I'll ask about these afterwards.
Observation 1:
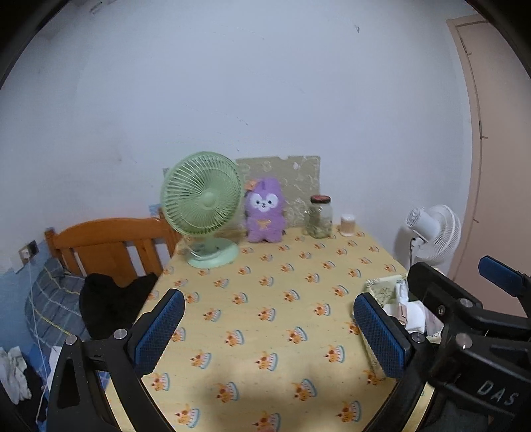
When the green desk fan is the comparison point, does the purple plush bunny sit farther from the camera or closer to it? Farther.
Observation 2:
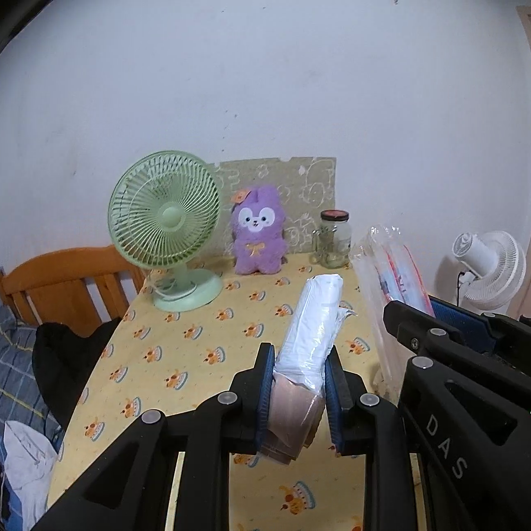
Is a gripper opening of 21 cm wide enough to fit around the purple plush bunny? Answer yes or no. Yes.
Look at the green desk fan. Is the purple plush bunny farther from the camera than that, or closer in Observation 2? Farther.
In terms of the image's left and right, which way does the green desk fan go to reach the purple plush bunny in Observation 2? Right.
